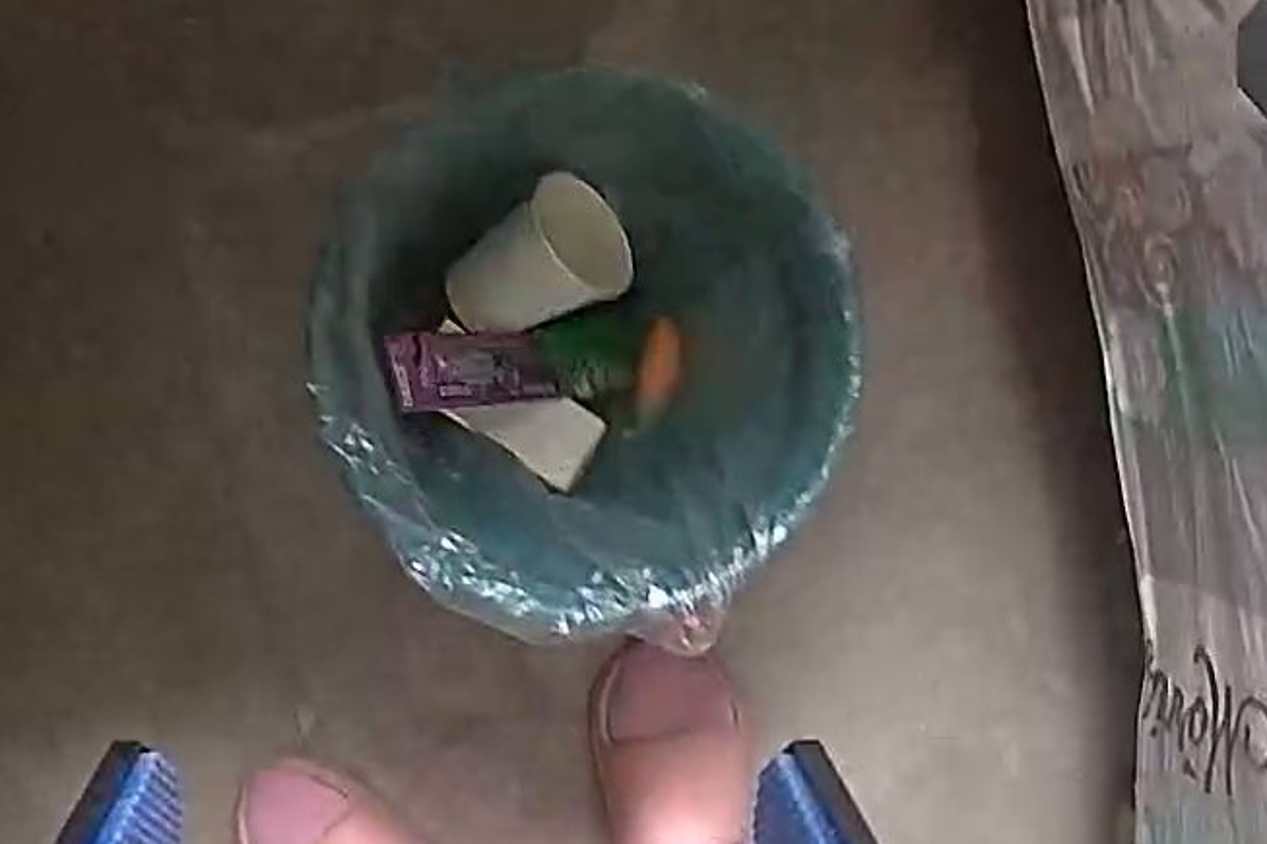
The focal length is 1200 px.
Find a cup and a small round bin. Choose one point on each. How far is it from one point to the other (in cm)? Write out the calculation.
Cup: pixel (563, 257), depth ~ 65.1 cm
Small round bin: pixel (682, 501), depth ~ 60.3 cm
Offset in the image plane ~ 14.6 cm
Depth offset = 65.1 - 60.3 = 4.8 cm
Straight-line distance = sqrt(offset in the image plane**2 + depth offset**2) = sqrt(14.6**2 + 4.8**2) = 15.4 cm
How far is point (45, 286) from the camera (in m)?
0.762
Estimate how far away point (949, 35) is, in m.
0.774
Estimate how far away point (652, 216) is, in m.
0.628
